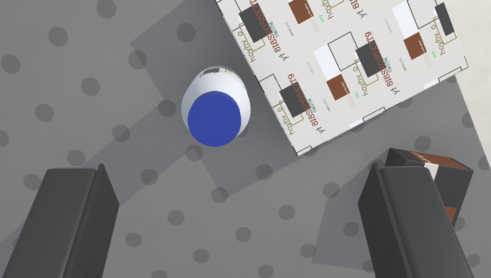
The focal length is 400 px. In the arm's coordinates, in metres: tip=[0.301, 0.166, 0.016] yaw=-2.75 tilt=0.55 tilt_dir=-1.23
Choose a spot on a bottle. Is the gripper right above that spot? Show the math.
Bottle: pixel (216, 106)
Spot straight below the gripper: (233, 106)
Offset right in the picture ≈ -0.010 m
Offset up in the picture ≈ 0.000 m
Picture right, in the arm's axes = (cos(yaw), sin(yaw)) = (cos(-2.75), sin(-2.75)) = (-0.924, -0.382)
Picture up, in the arm's axes = (-sin(yaw), cos(yaw)) = (0.382, -0.924)
Move = offset right · picture right + offset up · picture up = -0.010 · (-0.924, -0.382) + 0.000 · (0.382, -0.924) = (0.009, 0.004) m
Goal = tip + move = (0.301, 0.166) + (0.009, 0.004) = (0.310, 0.170) m
Distance to move = √(0.009² + 0.004²) = 0.010 m
Lined up (within 0.02 m)? 0.010 < 0.02, so yes
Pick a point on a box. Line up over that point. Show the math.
Box: pixel (341, 58)
Spot straight below the gripper: (233, 106)
Offset right in the picture ≈ 0.079 m
Offset up in the picture ≈ 0.021 m
Picture right, in the arm's axes = (cos(yaw), sin(yaw)) = (cos(-2.75), sin(-2.75)) = (-0.924, -0.382)
Picture up, in the arm's axes = (-sin(yaw), cos(yaw)) = (0.382, -0.924)
Move = offset right · picture right + offset up · picture up = 0.079 · (-0.924, -0.382) + 0.021 · (0.382, -0.924) = (-0.065, -0.050) m
Goal = tip + move = (0.301, 0.166) + (-0.065, -0.050) = (0.236, 0.116) m
Distance to move = √((-0.065)² + (-0.050)²) = 0.082 m
Lined up before moving (within 0.02 m)? 0.082 ≥ 0.02, so no
